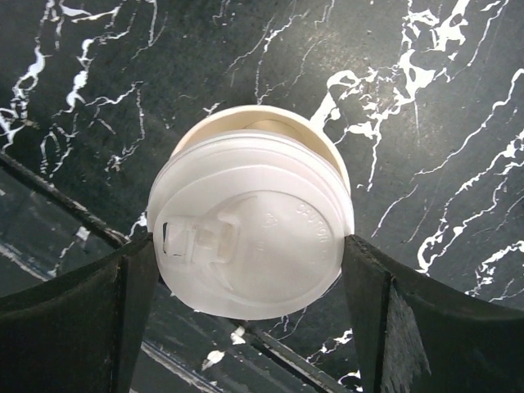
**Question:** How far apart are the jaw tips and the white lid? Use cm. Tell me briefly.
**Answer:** 1.7 cm in a straight line.

